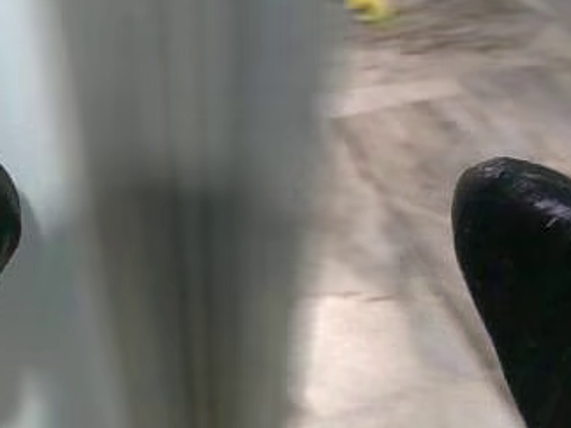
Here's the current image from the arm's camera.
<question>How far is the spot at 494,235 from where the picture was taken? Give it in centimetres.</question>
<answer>Approximately 9.9 cm.</answer>
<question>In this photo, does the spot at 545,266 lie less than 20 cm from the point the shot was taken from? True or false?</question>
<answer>true</answer>
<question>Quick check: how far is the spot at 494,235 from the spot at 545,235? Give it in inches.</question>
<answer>Around 0.5 in.</answer>
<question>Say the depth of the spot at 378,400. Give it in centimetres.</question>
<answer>About 98.4 cm.</answer>
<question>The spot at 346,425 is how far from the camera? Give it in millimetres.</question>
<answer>It's roughly 962 mm from the lens.</answer>
